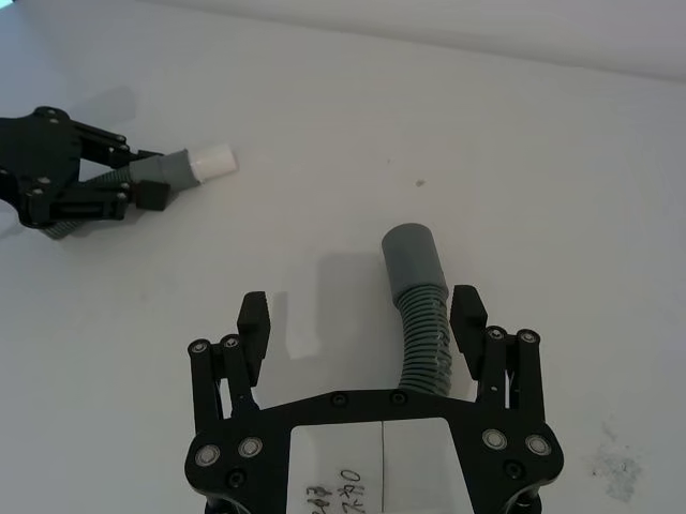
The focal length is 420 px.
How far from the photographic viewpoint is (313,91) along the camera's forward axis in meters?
0.330

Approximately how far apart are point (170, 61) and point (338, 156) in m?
0.208

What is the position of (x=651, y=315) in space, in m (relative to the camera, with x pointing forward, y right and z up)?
(0.204, 0.150, -0.029)

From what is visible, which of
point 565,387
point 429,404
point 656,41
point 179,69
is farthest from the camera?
point 179,69

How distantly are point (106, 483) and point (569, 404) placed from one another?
8.45 inches

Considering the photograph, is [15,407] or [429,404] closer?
[429,404]

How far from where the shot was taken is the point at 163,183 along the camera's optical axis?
0.274m

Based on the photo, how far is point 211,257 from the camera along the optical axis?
0.254 m

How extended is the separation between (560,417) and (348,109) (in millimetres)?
239

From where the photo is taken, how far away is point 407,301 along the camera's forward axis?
18.1 centimetres

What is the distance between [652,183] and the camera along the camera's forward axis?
0.805 ft

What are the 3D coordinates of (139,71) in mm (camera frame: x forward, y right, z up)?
(374, -184, 167)

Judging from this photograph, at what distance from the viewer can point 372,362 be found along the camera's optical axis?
208 mm

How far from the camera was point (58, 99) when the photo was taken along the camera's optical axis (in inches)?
14.44

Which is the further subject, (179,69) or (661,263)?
(179,69)

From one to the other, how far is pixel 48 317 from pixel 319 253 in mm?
163

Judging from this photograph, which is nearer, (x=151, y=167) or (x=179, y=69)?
(x=151, y=167)

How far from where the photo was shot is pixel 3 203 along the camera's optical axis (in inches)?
11.87

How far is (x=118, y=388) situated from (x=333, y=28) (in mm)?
345

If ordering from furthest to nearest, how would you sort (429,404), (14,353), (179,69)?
(179,69) → (14,353) → (429,404)

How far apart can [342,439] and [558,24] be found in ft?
1.094

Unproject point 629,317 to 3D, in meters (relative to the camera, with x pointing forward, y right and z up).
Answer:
(0.205, 0.140, -0.030)

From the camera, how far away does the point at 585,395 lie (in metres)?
0.189
